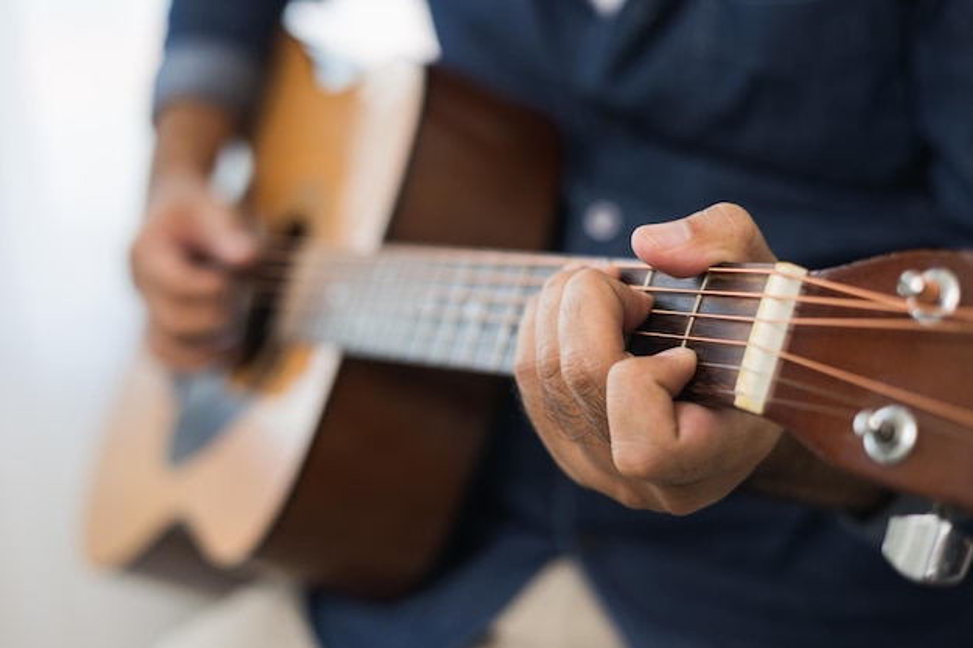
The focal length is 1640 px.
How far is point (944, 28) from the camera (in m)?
0.911
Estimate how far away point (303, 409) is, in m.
1.031
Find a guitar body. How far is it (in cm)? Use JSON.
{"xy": [320, 407], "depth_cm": 101.5}
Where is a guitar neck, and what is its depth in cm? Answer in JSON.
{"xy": [499, 297], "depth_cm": 83.1}
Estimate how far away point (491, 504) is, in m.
1.104
